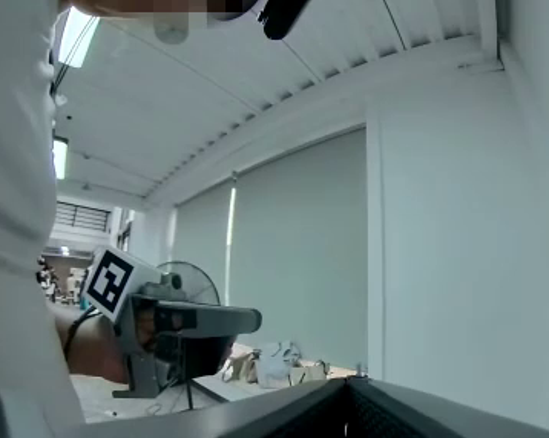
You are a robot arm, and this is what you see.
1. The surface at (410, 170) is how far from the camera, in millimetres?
That's 1369 mm.
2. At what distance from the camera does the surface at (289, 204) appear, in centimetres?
Maybe 235.7 cm.
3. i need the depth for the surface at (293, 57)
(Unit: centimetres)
I'd estimate 189.9 cm.
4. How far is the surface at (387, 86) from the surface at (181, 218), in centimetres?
Straight line: 364.9 cm.
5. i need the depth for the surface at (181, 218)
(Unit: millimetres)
About 4144 mm.
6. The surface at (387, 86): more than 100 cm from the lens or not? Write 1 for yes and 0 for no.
1
